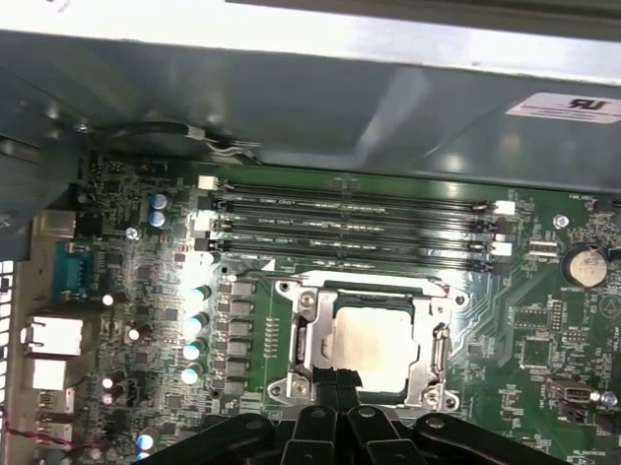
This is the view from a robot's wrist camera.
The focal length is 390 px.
<question>Figure out whether the spot at pixel (428, 129) or the cpu near (373, 335) is nearer the camera.</question>
<answer>The spot at pixel (428, 129)</answer>
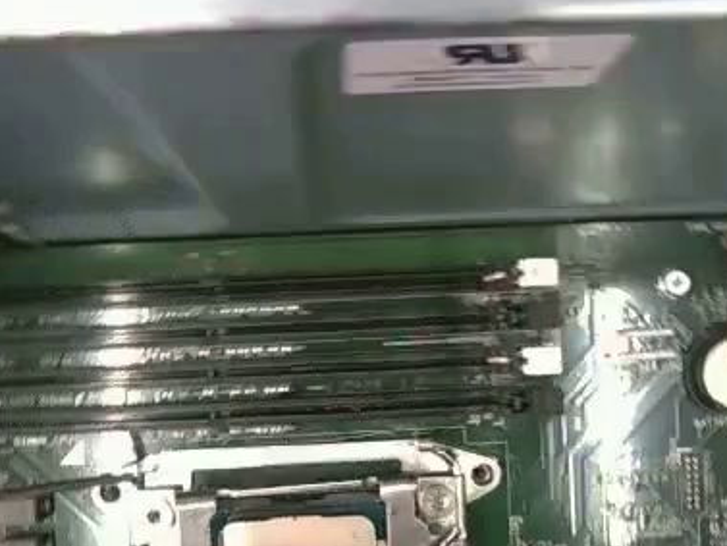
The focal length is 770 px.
<question>Figure out whether the spot at pixel (550, 81) or the motherboard near (645, 504) is nearer the camera.</question>
<answer>The spot at pixel (550, 81)</answer>
